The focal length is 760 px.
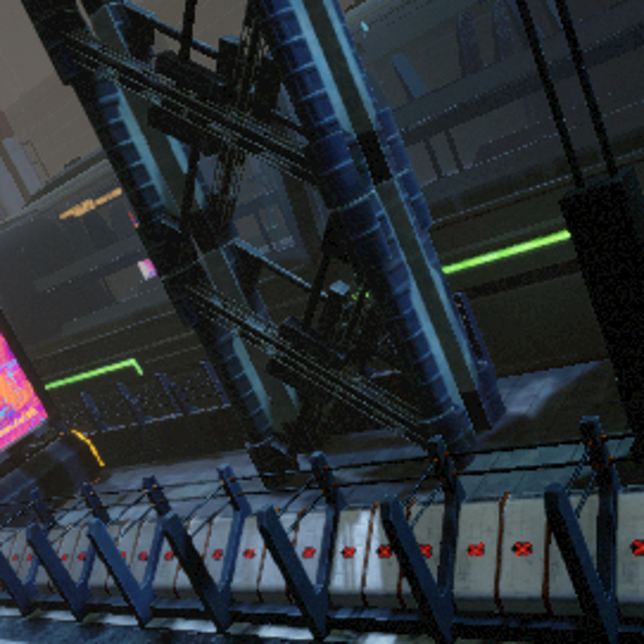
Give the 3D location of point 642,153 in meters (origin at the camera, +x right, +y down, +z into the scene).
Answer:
(3.33, -1.71, 8.39)

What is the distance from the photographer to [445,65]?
34.2 meters

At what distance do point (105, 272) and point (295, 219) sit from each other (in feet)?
18.1

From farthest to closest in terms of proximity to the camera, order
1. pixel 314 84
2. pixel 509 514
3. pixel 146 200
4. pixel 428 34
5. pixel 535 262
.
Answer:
pixel 428 34 > pixel 535 262 > pixel 146 200 > pixel 314 84 > pixel 509 514

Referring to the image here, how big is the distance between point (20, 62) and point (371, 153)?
6866 centimetres

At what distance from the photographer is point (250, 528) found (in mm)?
7253

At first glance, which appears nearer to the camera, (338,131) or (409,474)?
(338,131)

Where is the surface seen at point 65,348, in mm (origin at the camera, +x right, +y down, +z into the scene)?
(-5198, 582, 15073)

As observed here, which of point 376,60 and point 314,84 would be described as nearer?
point 314,84

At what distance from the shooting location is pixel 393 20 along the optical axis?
34.7 meters

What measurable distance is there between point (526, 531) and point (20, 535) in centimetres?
730

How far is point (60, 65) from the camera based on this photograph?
8.44 meters

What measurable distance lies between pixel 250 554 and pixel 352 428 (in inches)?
142

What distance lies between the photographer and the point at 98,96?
863 centimetres

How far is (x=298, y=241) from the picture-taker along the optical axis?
36.3ft

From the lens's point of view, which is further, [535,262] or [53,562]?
[535,262]

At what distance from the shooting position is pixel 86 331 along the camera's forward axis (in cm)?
1594

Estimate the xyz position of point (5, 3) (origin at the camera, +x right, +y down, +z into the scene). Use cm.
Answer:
(-2710, -2669, 6662)

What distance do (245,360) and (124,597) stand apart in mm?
3255

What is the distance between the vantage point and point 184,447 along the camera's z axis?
41.0 feet

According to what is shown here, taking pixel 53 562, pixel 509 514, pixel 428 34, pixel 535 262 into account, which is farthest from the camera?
pixel 428 34

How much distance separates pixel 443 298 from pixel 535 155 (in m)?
2.19

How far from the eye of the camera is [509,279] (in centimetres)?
972
